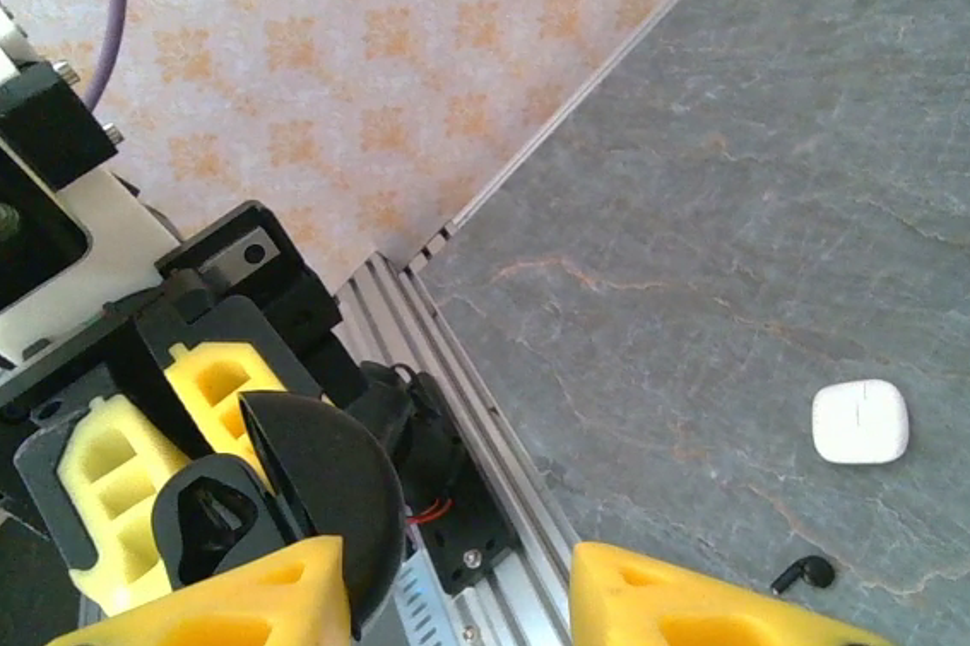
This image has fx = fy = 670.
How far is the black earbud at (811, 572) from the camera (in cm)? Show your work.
Actual size ~ 2.7 cm
Edge pixels: (779, 577), (833, 569)
Size in pixels = sqrt((833 - 779)**2 + (577 - 569)**2) = 55 px
Depth = focal length * actual size / size in pixels = 670 * 2.7 / 55 = 32.9 cm
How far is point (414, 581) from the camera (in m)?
0.519
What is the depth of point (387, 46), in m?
0.654
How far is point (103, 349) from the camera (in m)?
0.160
